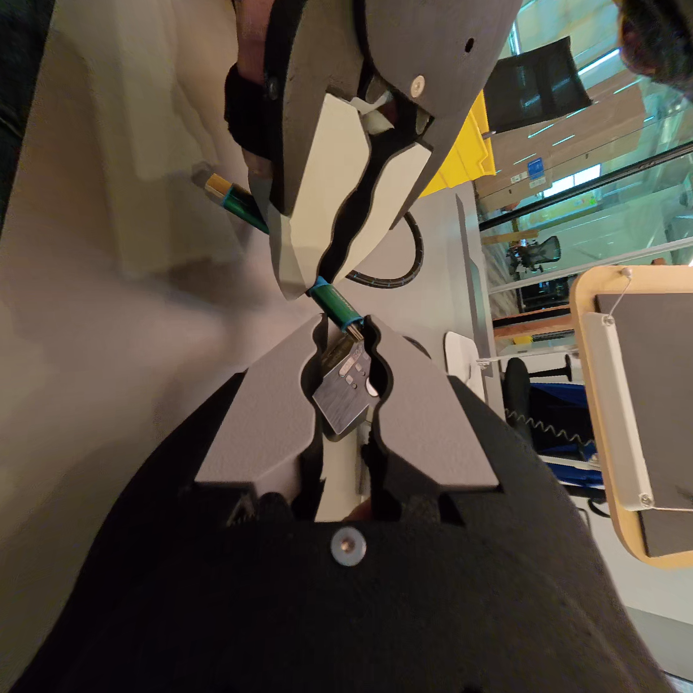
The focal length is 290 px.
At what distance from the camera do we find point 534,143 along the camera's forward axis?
313.3 cm

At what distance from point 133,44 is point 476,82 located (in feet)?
0.528

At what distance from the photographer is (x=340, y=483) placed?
0.205 metres

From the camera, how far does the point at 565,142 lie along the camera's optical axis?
296.0 cm

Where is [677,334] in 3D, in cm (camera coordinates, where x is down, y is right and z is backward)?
(-1.4, 40.0, -35.2)

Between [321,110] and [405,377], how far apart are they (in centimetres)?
8.9

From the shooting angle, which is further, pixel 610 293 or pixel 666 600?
pixel 666 600

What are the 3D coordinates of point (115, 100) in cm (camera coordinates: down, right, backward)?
(-11.0, -10.3, -13.0)

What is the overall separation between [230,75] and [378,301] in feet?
0.671

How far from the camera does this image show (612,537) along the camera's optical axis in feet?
10.888

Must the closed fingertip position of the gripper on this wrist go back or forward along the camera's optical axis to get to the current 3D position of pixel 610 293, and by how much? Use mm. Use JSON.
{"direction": "forward", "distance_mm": 204}

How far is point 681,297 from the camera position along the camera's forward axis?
36.3cm

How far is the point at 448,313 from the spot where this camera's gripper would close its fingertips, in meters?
0.343

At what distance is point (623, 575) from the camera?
3259mm

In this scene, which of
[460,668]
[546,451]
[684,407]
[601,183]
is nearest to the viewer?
[460,668]

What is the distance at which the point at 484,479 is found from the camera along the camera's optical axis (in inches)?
2.53

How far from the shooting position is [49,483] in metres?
0.096

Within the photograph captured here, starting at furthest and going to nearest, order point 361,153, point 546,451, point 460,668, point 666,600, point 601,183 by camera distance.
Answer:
point 666,600 → point 546,451 → point 601,183 → point 361,153 → point 460,668

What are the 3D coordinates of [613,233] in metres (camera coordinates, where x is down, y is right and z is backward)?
(-1.772, 4.173, -4.552)

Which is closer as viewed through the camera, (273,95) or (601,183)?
(273,95)

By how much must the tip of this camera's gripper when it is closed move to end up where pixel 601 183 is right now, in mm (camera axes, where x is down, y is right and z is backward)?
(-804, 1283, -1309)

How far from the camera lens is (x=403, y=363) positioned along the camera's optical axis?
10.0 cm

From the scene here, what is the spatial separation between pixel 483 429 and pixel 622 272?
1.431 ft

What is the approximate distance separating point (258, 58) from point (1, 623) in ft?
0.619

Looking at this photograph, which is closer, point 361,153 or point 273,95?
point 273,95

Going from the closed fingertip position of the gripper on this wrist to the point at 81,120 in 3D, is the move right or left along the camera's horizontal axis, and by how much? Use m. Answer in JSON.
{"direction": "left", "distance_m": 0.109}

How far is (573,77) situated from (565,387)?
1.719 metres
